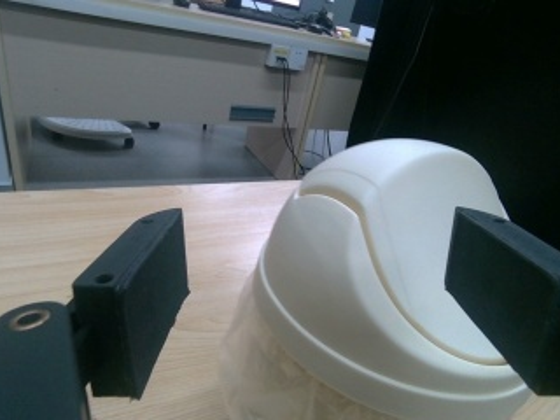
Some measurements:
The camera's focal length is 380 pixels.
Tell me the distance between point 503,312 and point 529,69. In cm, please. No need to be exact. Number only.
126
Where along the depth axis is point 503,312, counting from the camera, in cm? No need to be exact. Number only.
8
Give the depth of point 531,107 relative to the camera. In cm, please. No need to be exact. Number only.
106
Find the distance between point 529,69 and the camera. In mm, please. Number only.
1067
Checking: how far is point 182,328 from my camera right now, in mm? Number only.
308
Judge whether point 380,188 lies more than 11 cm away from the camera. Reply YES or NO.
YES
